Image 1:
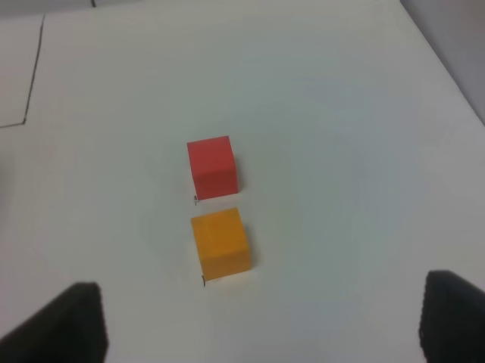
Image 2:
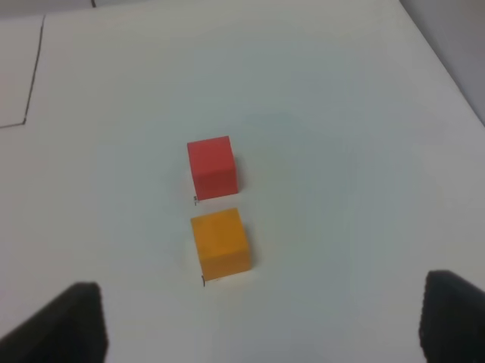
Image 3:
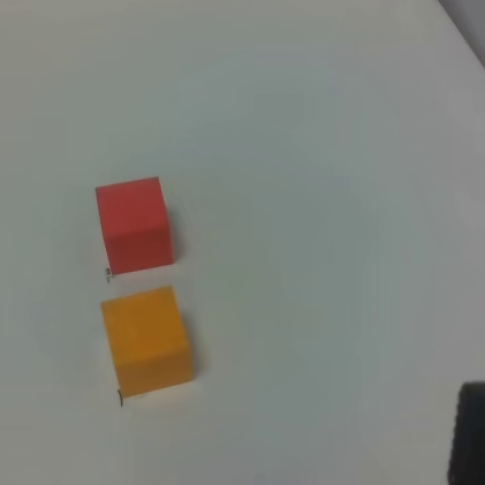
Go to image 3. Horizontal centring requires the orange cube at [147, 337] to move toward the right.
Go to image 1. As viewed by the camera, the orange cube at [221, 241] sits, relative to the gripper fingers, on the left.
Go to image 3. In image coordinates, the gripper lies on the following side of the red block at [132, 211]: right.
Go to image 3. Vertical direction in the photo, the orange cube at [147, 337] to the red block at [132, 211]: up.
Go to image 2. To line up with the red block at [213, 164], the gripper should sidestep left.
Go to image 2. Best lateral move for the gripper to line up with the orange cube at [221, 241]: left.
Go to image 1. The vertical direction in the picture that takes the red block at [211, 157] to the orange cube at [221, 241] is down.
